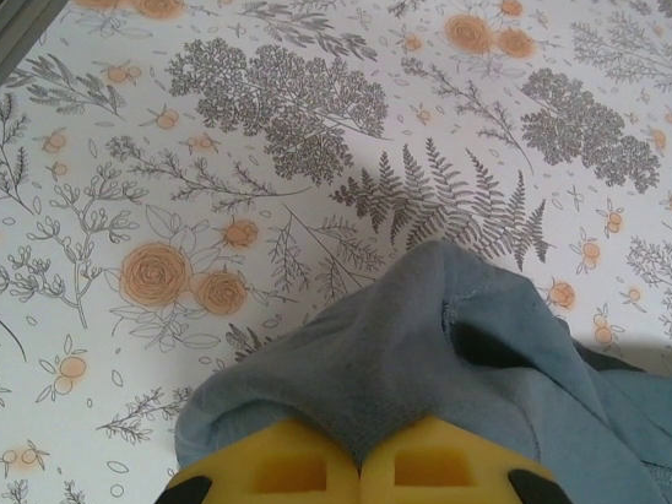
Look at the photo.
The spot at (541, 74) appears at a camera distance of 38.3 centimeters.
The spot at (49, 394) appears at a camera distance of 25.9 centimeters.
The spot at (473, 142) appears at a camera distance of 35.2 centimeters.
The spot at (217, 282) appears at a camera distance of 29.1 centimeters.
The spot at (312, 188) appears at a camera distance of 32.0 centimeters.
The spot at (561, 122) appears at a camera distance of 37.1 centimeters.
The distance from the camera to the spot at (426, 238) is 32.2 centimeters.
The distance from the spot at (473, 142) to the spot at (49, 394) is 31.5 centimeters.
